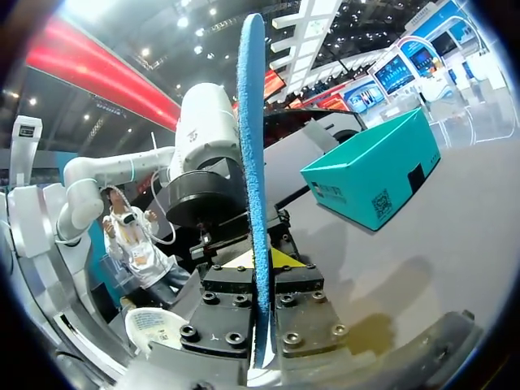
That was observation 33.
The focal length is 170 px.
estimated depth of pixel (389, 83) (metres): 4.31
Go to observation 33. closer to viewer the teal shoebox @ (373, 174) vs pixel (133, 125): teal shoebox @ (373, 174)
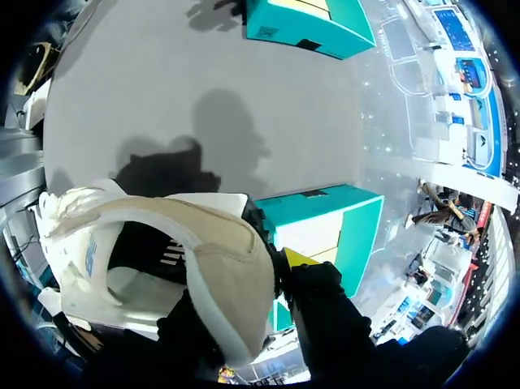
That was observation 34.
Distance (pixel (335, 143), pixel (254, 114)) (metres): 0.24
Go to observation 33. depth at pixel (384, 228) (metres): 0.25
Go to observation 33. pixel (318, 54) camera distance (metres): 5.49
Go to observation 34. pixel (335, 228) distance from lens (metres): 0.50
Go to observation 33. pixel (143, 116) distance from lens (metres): 4.40
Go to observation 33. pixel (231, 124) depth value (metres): 0.23
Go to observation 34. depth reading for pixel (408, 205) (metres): 0.71
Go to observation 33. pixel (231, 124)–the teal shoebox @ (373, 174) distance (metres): 0.25
